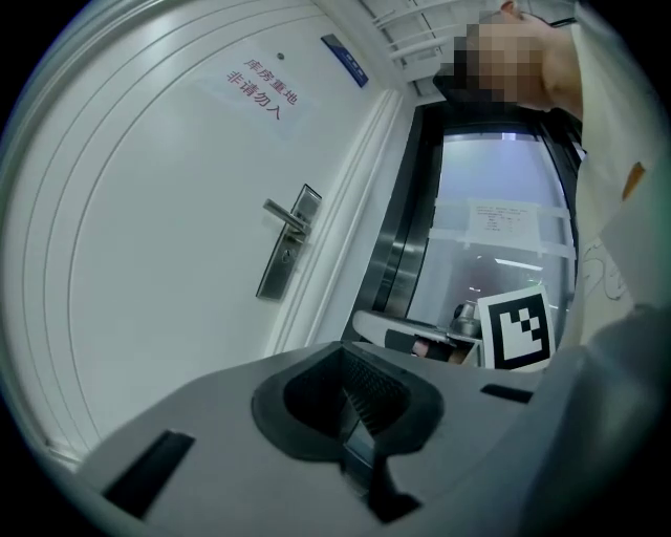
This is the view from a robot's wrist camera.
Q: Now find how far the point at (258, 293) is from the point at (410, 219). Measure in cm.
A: about 72.3 centimetres
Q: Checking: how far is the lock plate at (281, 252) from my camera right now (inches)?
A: about 15.6 inches
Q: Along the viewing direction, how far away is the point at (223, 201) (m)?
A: about 0.284 metres
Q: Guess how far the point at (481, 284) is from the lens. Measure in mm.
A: about 487 millimetres
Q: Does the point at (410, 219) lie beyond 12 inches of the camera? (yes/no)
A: yes
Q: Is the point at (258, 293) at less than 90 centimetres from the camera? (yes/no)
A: yes
